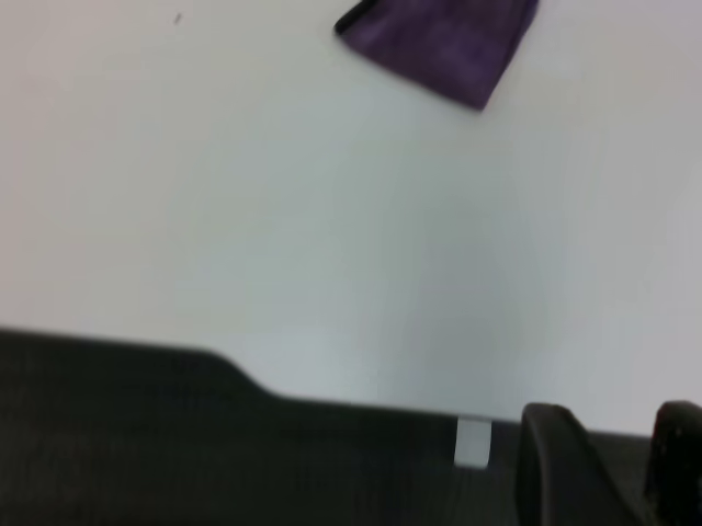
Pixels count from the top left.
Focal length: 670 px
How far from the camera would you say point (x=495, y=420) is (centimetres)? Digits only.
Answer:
45.6
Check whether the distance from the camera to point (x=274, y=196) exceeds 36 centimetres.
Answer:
yes
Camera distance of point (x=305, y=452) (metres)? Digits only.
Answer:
1.170
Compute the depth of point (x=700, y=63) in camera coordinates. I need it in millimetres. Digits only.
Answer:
505
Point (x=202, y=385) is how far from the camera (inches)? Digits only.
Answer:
45.8
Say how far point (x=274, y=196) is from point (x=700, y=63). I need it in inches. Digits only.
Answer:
13.2
